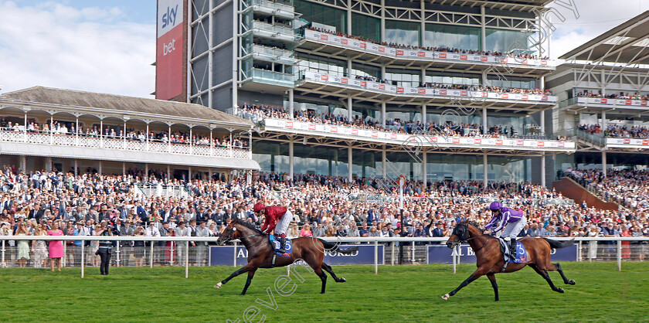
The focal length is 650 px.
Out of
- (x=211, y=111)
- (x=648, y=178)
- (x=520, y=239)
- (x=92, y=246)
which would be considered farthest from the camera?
(x=648, y=178)

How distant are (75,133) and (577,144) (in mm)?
33501

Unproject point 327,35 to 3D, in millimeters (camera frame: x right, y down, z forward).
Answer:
(169, -7910, 40562)

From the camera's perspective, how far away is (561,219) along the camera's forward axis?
26078 mm

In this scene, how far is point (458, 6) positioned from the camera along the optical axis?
4859 cm

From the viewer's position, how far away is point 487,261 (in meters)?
10.5

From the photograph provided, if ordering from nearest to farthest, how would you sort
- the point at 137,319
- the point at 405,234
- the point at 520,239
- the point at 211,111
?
1. the point at 137,319
2. the point at 520,239
3. the point at 405,234
4. the point at 211,111

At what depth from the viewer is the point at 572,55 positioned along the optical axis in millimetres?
45781

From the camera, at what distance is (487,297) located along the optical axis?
11016 mm

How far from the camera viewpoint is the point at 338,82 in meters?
40.2

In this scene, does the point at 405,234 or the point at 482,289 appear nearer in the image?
the point at 482,289

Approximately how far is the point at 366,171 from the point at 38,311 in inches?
1397

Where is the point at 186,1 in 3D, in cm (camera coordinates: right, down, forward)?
(-929, -1080, 4366)

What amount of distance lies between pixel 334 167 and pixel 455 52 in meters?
11.8

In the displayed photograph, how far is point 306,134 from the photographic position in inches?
1473

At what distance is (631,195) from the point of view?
3753cm

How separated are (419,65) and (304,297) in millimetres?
37157

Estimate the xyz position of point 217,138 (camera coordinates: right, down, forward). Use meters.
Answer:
(-5.97, -1.27, 36.16)

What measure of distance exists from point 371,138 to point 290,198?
12.3 meters

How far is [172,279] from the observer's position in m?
13.5

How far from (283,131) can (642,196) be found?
68.3 ft

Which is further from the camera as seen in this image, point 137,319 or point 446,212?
point 446,212

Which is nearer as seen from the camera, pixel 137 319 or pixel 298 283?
pixel 137 319
